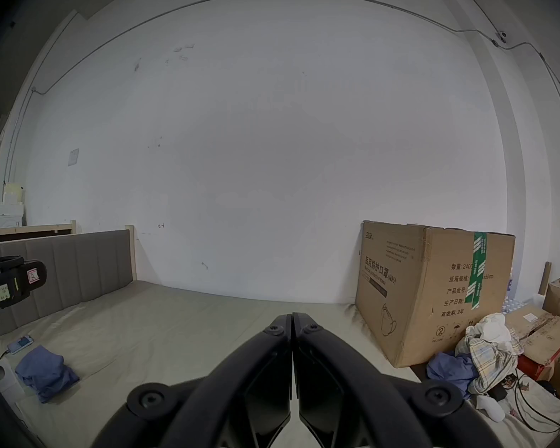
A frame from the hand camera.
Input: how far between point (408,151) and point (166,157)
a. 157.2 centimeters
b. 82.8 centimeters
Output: a
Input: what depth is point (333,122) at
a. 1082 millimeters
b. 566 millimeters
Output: a
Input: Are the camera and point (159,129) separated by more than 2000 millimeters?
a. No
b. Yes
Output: a
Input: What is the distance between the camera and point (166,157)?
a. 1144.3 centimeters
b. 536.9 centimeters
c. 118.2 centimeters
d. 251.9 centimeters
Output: c
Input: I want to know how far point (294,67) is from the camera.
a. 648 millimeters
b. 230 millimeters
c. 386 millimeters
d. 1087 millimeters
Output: d
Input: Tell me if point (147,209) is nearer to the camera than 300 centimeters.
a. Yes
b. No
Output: a
